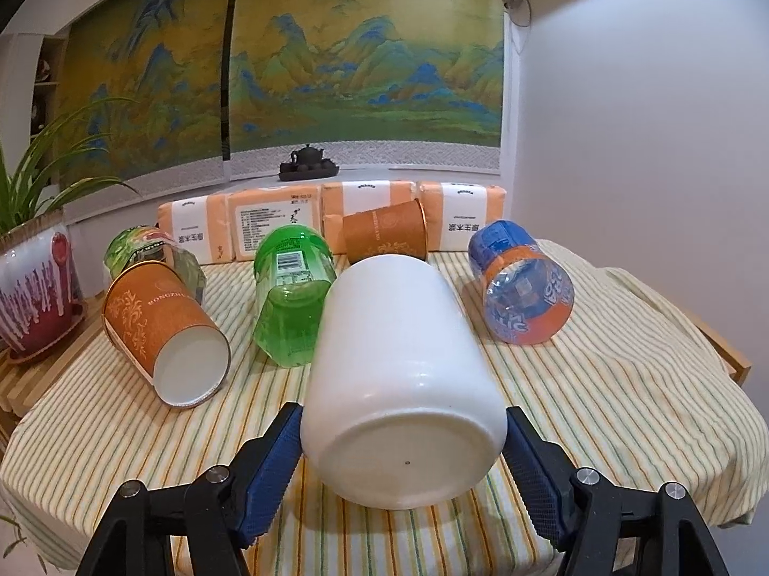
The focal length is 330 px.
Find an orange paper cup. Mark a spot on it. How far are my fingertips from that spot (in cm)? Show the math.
Where the fingertips would meet: pixel (402, 403), depth ≈ 13.1 cm
Orange paper cup: pixel (394, 228), depth ≈ 32.8 cm
Forward = object depth − fingertip depth = 32.8 − 13.1 = 19.7 cm
Right of the fingertips ≈ -0.9 cm
Down from the fingertips ≈ -12.6 cm
Distance = √(forward² + right² + down²) = √(19.7² + (-0.9)² + (-12.6)²) = 23.4 cm
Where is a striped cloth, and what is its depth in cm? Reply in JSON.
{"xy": [629, 387], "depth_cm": 17.9}
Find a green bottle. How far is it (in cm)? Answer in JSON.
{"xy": [292, 269], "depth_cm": 18.9}
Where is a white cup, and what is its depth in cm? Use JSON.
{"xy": [402, 423], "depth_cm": 8.5}
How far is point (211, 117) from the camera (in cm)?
129.1
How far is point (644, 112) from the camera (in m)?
0.655
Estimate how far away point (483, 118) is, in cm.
149.5
